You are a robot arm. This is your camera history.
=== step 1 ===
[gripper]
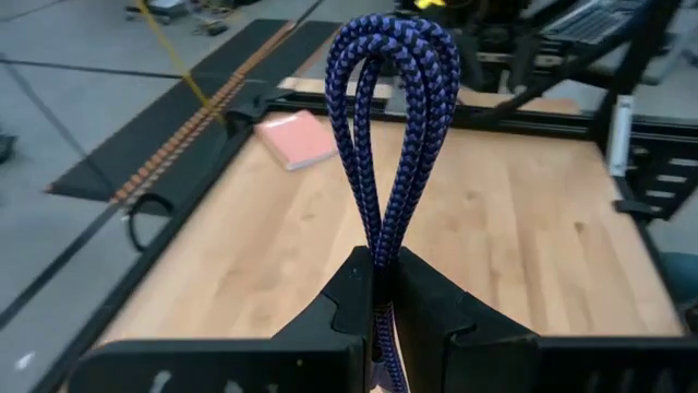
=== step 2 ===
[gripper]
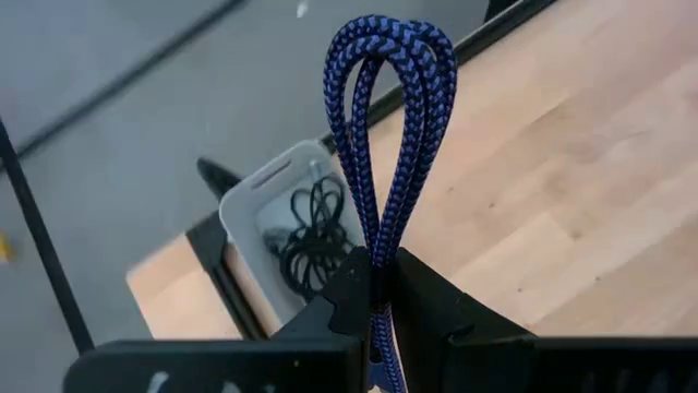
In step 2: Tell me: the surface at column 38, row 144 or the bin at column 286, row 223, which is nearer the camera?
The bin at column 286, row 223
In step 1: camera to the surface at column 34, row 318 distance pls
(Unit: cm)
About 138.2cm
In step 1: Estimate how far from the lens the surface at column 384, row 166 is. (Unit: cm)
About 69.3cm
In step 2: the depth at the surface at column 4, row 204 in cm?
About 154.4cm
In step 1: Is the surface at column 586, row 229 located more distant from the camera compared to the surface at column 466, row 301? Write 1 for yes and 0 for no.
1
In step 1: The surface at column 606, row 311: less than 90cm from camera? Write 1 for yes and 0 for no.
1
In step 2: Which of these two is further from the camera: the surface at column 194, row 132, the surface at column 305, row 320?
The surface at column 194, row 132
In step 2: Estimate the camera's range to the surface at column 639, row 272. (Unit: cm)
About 39.4cm
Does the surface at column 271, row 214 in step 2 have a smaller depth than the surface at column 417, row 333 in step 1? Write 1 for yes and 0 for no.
0
